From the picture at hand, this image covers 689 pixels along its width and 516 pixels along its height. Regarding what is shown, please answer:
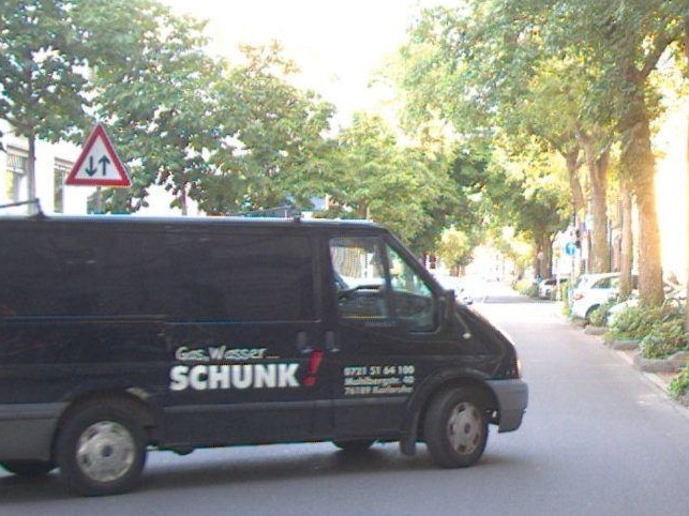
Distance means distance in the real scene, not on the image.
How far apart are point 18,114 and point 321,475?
25.8 feet

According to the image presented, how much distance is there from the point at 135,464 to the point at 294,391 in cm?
131

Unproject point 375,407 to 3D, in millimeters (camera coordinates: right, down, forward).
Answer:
(249, 1125, 13733)

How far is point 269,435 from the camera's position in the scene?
43.9ft

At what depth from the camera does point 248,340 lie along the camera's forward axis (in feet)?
43.9

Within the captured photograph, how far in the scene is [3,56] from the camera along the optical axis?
19.5 meters

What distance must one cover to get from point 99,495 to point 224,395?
1129mm

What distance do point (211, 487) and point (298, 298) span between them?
1524 mm

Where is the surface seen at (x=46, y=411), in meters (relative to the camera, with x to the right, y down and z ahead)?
(-2.07, 1.04, 12.62)

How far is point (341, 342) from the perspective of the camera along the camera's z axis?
1356cm

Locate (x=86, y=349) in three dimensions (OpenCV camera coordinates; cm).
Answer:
(-182, 62, 1271)

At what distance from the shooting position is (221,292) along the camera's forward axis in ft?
43.5

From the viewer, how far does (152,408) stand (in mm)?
13207

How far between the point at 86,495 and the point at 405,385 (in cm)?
261

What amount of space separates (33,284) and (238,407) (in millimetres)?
1744

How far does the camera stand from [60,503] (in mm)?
12753

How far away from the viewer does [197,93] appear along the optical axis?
97.6 feet

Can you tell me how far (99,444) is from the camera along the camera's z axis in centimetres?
1281
